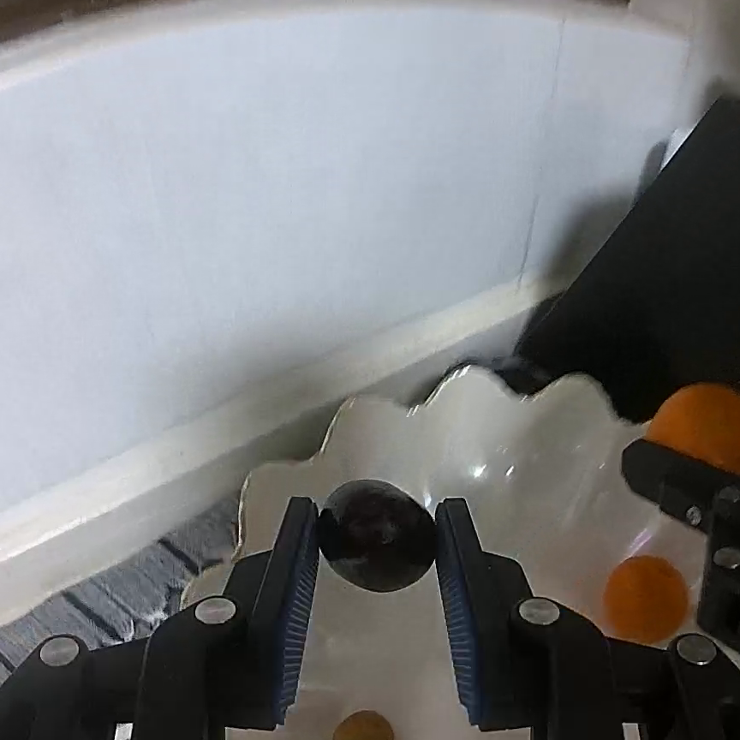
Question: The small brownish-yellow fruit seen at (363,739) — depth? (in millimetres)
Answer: 181 millimetres.

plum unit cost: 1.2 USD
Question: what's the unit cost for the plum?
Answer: 1.2 USD

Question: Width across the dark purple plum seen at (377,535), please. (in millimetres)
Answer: 29 millimetres.

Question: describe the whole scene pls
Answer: A black gripper with ribbed blue pads is holding a dark, shiny round fruit above a glossy white bowl with a wavy rim. Round orange items and a brownish-yellow one are also in view. Behind the bowl there's a pale wall with a baseboard, and a large black flat-sided object stands on the right.

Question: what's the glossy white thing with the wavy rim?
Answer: a scalloped bowl

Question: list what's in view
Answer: A black gripper holding a dark round fruit, a white scalloped bowl, round orange items, a small brownish-yellow item, a black panel-like object and a pale wall.

